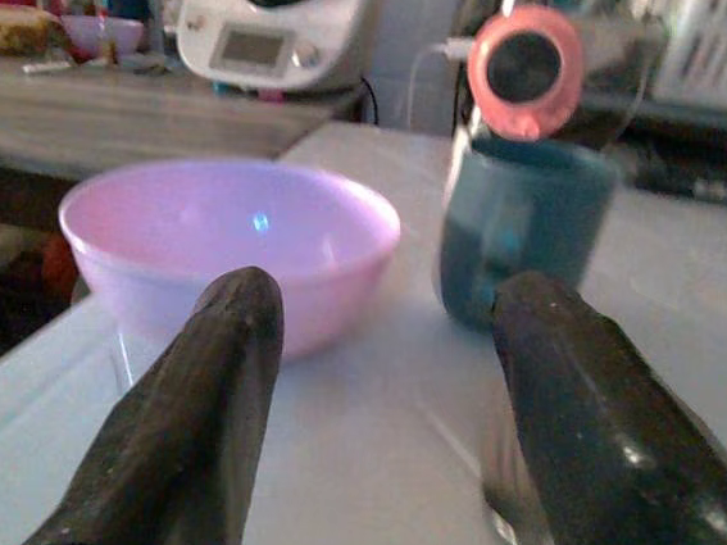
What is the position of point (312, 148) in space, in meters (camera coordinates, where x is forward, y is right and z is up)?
(0.585, -0.059, 0.141)

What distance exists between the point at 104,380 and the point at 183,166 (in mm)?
124

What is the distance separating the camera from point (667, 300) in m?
0.326

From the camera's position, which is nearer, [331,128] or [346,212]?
[346,212]

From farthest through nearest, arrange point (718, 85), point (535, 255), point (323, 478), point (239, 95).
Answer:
1. point (239, 95)
2. point (718, 85)
3. point (535, 255)
4. point (323, 478)

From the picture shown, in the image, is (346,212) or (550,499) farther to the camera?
(346,212)

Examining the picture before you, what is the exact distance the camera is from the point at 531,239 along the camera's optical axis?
0.221 metres

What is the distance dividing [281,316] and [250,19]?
2.655ft

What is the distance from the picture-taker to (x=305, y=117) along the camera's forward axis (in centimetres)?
69.9

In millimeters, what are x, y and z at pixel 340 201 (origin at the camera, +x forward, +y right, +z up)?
(279, -13, 38)

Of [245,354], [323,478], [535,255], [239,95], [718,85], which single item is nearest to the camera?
[245,354]

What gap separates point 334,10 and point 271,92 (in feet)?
0.511

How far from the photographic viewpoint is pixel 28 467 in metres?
0.163

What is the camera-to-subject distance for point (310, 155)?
556 mm

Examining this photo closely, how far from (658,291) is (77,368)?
1.086 feet

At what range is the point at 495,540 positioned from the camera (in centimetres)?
16.1

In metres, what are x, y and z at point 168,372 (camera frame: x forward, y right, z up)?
(0.066, -0.025, -0.013)

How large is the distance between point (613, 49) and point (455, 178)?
528mm

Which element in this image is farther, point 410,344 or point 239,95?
point 239,95

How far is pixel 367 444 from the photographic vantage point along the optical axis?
19.1 cm

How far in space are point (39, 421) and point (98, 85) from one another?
0.703 metres

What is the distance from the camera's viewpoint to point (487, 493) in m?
0.177

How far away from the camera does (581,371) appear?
70 millimetres
